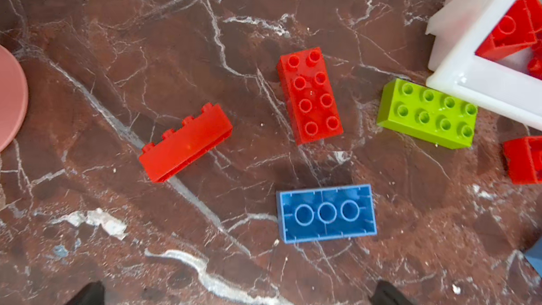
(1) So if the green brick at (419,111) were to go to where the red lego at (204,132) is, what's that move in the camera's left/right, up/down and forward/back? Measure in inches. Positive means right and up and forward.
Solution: -6, -1, -1
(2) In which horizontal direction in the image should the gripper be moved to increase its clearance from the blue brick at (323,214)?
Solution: left
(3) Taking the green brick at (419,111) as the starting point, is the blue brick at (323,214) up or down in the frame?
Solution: down
